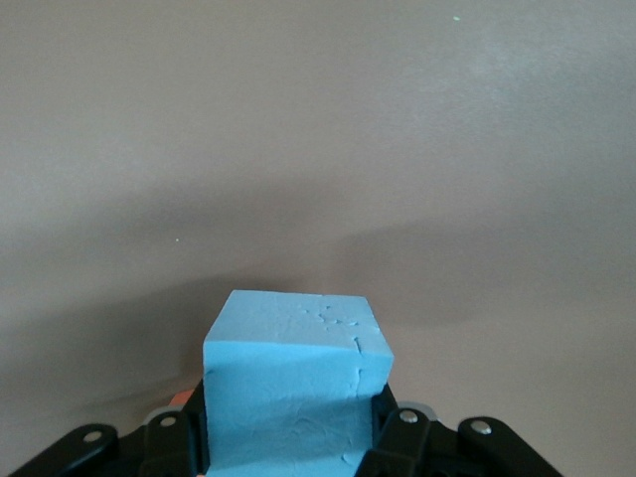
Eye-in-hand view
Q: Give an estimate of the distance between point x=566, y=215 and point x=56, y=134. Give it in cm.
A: approximately 33.9 cm
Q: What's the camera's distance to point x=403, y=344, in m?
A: approximately 0.274 m
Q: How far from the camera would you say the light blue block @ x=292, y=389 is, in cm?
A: approximately 12.0 cm
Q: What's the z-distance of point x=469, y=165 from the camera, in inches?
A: approximately 9.6 in
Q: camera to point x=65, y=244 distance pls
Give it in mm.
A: approximately 267 mm
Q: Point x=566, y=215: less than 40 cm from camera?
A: yes
